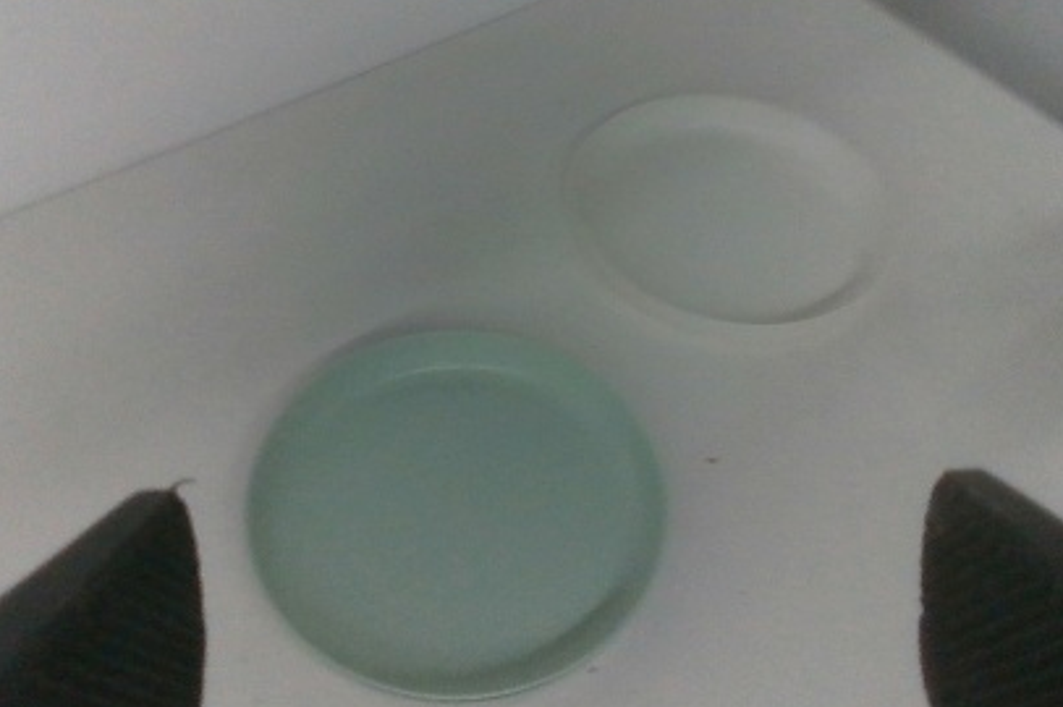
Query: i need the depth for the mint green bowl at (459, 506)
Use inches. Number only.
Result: 21.5
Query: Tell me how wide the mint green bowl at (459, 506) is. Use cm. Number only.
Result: 18.3
